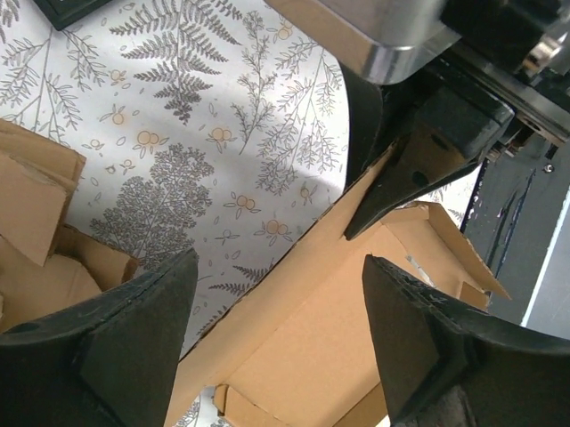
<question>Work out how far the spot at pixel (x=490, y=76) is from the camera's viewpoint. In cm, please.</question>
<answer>Around 10.8cm.</answer>
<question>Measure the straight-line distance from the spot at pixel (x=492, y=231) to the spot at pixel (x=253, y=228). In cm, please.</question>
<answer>My estimate is 26.8cm.</answer>
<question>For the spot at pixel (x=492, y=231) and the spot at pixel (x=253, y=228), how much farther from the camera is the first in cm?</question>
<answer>It's 7.5cm deeper.</answer>
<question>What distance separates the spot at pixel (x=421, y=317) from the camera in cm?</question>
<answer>About 8.7cm from the camera.</answer>
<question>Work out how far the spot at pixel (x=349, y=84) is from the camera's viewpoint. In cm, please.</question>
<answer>The depth is 14.1cm.</answer>
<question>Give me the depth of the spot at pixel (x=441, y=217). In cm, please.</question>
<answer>I'd estimate 33.0cm.</answer>
